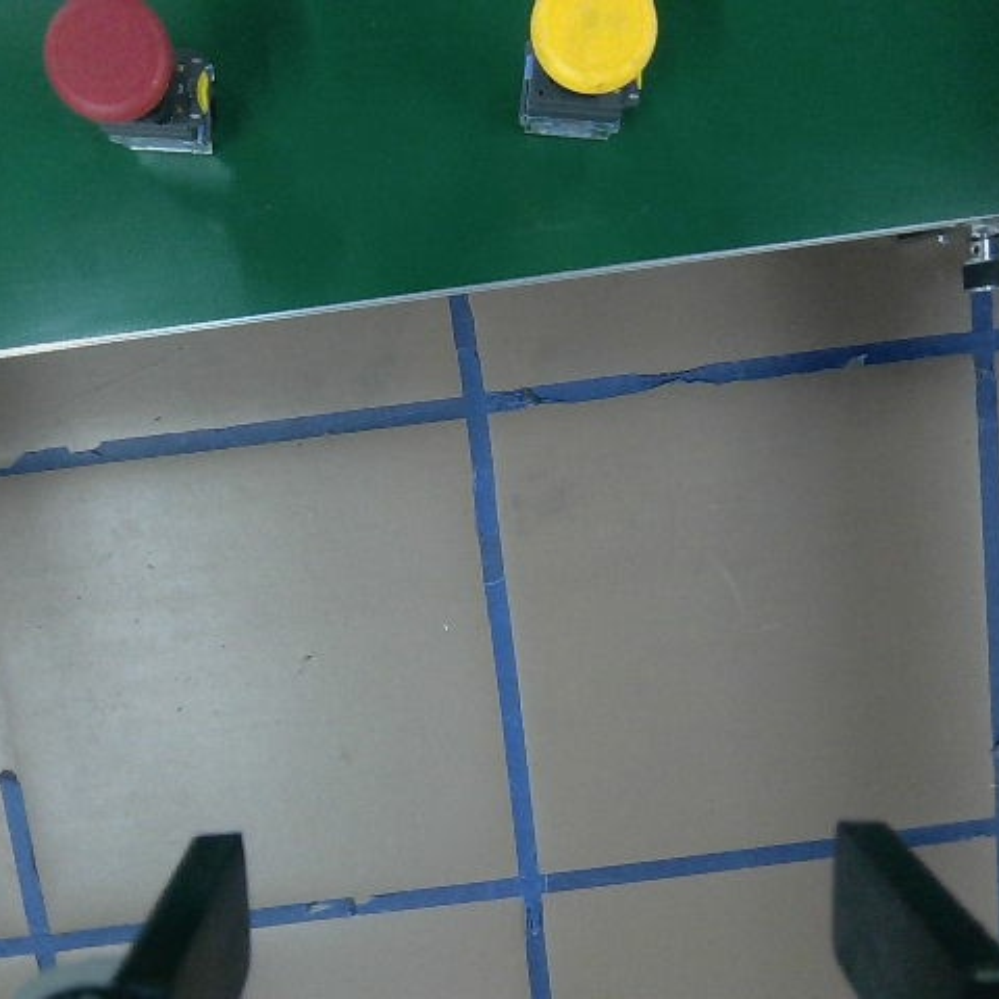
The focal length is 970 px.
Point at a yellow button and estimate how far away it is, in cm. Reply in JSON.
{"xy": [594, 46], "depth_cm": 32.2}
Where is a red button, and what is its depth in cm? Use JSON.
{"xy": [109, 53], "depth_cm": 31.7}
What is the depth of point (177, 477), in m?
0.451
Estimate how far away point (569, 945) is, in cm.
48.6
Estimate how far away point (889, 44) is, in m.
0.360
